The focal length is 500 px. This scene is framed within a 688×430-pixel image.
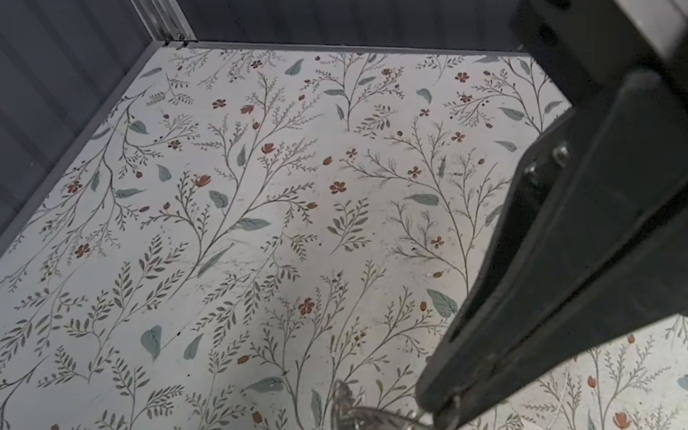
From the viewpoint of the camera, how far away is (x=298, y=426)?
386 millimetres

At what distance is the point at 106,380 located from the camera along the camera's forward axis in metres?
0.458

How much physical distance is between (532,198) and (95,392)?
0.432 m

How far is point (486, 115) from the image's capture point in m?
0.532

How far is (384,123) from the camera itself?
56.5cm

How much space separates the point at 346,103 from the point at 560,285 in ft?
1.717

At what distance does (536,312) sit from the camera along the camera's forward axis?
9.5 cm

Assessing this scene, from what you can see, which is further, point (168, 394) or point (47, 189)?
point (47, 189)

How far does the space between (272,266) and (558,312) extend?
404mm

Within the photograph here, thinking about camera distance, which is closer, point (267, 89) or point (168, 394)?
point (168, 394)

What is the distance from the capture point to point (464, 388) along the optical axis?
102 mm

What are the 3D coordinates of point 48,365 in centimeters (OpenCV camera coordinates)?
(-24.4, 12.3, 48.3)

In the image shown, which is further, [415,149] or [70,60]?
[70,60]

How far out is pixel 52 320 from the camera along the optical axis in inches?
20.20

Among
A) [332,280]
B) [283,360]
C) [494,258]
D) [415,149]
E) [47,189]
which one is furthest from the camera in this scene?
[47,189]

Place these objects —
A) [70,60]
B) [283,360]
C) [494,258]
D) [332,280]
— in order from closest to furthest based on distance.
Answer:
[494,258], [283,360], [332,280], [70,60]

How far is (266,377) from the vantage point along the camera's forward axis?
0.418m

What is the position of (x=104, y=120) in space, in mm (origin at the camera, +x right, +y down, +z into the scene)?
(-277, -104, 685)

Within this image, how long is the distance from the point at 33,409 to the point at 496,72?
53.5cm

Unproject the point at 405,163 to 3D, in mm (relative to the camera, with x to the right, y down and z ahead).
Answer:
(67, -50, 520)

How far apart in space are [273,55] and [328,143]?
18.3 centimetres

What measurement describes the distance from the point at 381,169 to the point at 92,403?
1.027 feet

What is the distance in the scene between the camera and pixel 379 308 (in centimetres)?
42.7
